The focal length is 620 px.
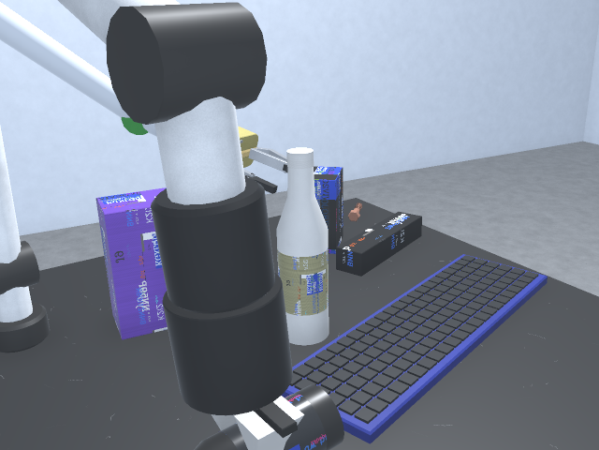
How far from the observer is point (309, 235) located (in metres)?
0.699

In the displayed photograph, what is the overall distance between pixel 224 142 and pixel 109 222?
1.444 feet

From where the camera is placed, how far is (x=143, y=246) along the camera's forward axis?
0.742 meters

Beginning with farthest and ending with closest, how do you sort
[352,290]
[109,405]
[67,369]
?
[352,290] → [67,369] → [109,405]

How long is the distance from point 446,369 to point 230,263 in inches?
16.75

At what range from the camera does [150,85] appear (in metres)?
0.290

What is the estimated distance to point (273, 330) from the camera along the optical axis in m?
0.350

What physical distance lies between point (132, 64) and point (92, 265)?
0.745 metres

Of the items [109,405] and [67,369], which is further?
[67,369]

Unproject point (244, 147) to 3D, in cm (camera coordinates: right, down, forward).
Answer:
(-8.2, -11.6, 93.4)

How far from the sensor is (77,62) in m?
0.861

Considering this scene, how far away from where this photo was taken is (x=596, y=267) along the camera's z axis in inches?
102.35

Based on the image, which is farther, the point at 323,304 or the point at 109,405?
the point at 323,304

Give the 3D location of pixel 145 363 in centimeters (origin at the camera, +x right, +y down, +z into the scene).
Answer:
(-17.8, 16.0, 71.8)

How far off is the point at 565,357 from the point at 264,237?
0.510 m

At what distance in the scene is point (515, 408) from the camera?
2.052 feet

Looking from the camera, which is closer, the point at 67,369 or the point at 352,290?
the point at 67,369

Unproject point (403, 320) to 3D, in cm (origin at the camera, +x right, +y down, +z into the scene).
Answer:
(12.8, 11.6, 76.3)

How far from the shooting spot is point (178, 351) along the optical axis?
351mm

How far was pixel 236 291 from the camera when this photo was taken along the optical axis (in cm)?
33.1

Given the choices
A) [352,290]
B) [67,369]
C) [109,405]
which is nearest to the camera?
[109,405]

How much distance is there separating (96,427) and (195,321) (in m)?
0.348

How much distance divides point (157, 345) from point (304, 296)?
19.2 cm
